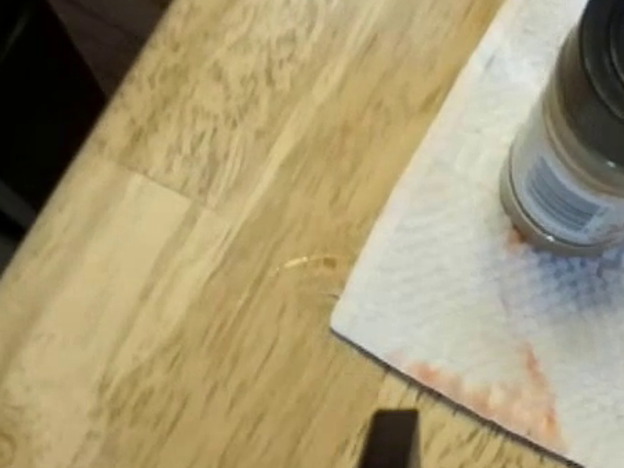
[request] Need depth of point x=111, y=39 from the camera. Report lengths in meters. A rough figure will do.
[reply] 1.29
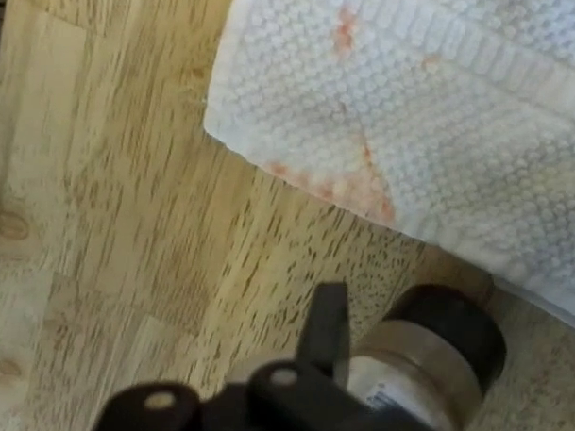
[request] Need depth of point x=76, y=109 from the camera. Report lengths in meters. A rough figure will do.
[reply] 0.28
